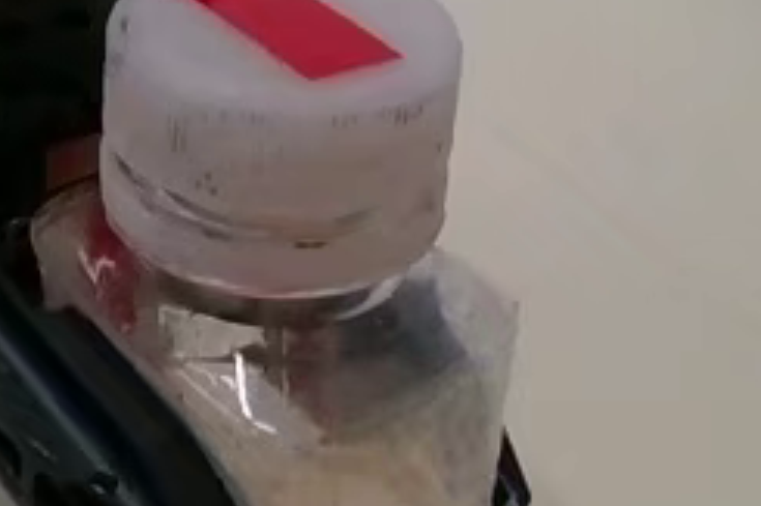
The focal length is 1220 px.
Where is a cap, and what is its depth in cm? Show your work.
Pixel: (277, 82)
Opposite edges: (107, 106), (451, 138)
Size in the image = sqrt((451 - 107)^2 + (138 - 106)^2) = 345 px
Real size ≈ 4.0 cm
Distance from the camera = focal length * real size / size in the image = 1220 * 4.0 / 345 = 14.1 cm
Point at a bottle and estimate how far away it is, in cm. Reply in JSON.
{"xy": [253, 253], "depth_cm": 13.9}
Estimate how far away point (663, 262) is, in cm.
39.9
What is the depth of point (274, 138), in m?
0.132
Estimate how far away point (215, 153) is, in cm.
13.4
